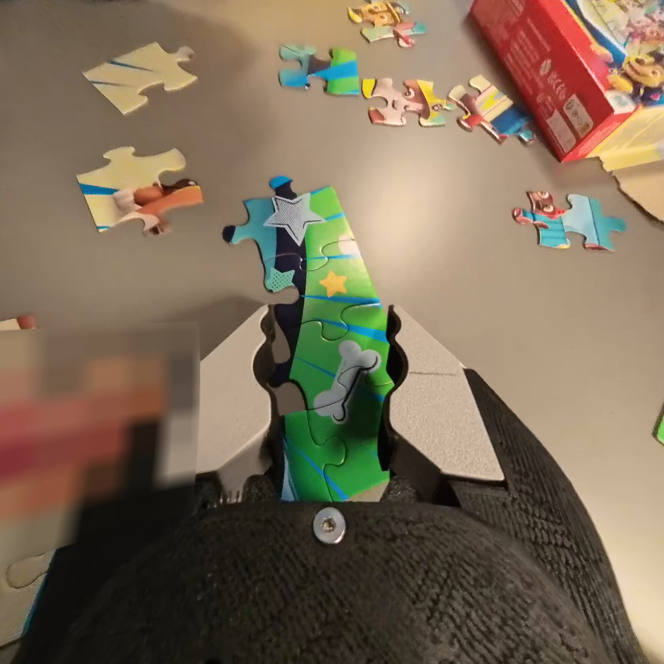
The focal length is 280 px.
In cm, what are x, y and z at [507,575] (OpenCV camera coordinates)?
(2.8, 3.9, 4.4)

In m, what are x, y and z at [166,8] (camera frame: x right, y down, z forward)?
(-0.126, -0.248, 0.213)

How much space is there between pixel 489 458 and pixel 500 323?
129 millimetres

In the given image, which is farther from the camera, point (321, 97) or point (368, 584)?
point (321, 97)

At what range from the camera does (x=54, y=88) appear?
0.180 metres

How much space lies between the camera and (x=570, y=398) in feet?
0.527

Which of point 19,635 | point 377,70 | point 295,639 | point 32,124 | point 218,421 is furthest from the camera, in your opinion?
point 377,70

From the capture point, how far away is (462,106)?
22.0cm

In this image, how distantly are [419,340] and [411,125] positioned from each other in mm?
191

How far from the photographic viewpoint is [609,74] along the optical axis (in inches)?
7.37

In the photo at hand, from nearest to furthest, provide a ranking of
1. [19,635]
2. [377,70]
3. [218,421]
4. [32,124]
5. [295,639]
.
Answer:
1. [295,639]
2. [218,421]
3. [19,635]
4. [32,124]
5. [377,70]

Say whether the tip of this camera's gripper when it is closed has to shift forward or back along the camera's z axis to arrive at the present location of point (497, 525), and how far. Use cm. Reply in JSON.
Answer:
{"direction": "back", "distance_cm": 10.0}

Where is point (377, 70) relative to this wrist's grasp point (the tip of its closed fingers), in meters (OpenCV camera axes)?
(0.036, -0.194, 0.069)

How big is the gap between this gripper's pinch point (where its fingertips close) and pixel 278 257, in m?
0.045

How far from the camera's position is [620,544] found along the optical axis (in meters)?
0.140

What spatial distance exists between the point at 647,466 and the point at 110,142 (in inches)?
14.48

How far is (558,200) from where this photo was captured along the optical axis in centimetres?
20.4

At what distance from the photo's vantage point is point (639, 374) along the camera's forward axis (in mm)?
170

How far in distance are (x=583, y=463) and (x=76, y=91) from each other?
0.380 meters

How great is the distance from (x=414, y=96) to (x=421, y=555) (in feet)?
0.929

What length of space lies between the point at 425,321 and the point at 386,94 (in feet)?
0.601

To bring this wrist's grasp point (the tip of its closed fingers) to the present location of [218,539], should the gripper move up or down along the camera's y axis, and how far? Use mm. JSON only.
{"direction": "down", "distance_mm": 49}

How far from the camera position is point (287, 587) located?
0.141 ft

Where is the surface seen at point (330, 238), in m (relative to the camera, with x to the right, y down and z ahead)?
(-0.001, -0.058, 0.173)

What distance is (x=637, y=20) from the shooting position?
20.9 cm

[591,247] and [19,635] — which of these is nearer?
[19,635]

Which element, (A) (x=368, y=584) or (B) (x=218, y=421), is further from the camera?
(B) (x=218, y=421)
